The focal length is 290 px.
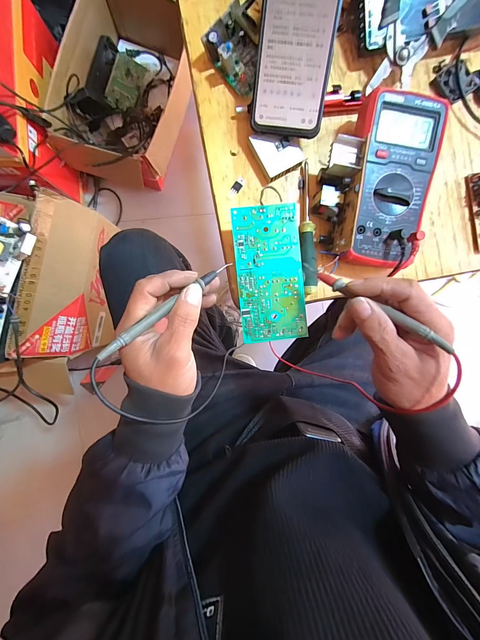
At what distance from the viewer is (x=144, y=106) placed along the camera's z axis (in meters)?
0.805

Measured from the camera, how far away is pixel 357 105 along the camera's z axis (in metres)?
0.340

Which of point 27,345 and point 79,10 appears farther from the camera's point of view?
point 79,10

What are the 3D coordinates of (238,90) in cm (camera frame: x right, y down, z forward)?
(-0.2, -27.0, 34.1)

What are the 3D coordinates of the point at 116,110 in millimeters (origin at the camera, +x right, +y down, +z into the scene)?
(-347, -585, 813)

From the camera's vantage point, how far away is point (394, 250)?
1.082 ft

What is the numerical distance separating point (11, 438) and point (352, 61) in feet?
3.849

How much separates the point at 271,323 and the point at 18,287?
0.460 metres

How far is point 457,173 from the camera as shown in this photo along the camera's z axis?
36.9 cm

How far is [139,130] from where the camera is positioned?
79.1 cm

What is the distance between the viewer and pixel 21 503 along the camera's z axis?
852mm

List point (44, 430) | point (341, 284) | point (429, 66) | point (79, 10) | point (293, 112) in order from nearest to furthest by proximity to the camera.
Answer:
point (341, 284) < point (293, 112) < point (429, 66) < point (79, 10) < point (44, 430)

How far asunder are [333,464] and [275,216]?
0.268 meters

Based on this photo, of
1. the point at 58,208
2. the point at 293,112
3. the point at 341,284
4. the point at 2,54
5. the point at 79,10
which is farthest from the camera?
the point at 79,10

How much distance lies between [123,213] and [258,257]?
725 millimetres

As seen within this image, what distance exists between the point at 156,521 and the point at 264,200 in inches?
14.22

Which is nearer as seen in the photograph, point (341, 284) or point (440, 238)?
point (341, 284)

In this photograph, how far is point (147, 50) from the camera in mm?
826

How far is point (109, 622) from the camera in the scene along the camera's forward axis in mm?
212

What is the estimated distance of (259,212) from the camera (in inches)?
12.40

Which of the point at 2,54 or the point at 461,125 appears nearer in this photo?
the point at 461,125

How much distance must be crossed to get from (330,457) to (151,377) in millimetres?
203

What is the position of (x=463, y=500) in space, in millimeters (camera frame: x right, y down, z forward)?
(199, 161, 259)
